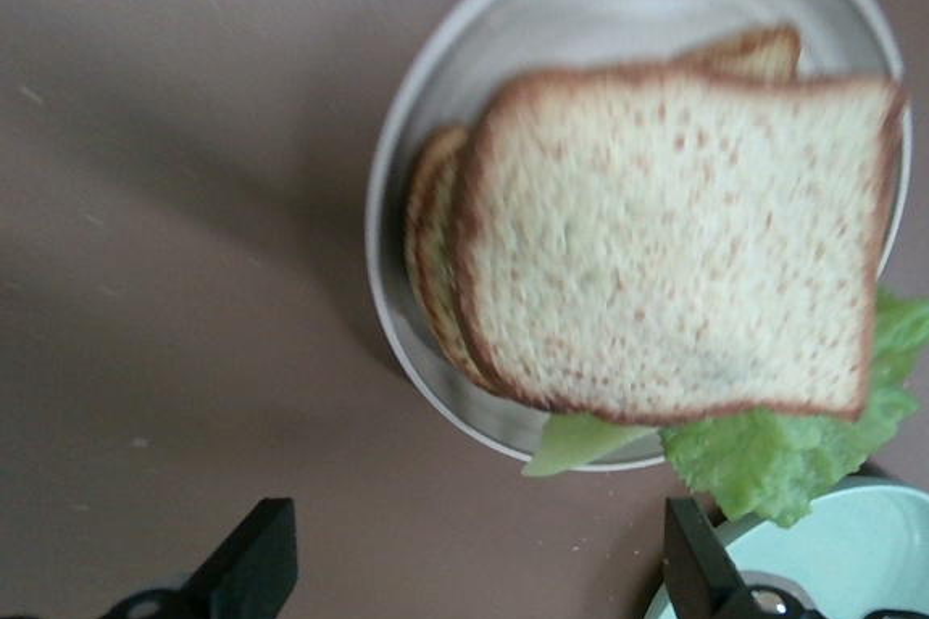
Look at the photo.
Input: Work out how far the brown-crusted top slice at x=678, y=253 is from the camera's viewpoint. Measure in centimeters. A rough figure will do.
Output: The distance between the lens and the brown-crusted top slice at x=678, y=253 is 15 cm.
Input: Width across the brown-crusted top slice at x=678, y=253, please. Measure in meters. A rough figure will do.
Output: The width of the brown-crusted top slice at x=678, y=253 is 0.10 m.
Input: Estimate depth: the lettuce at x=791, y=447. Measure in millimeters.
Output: From where the picture was taken, the lettuce at x=791, y=447 is about 184 mm away.
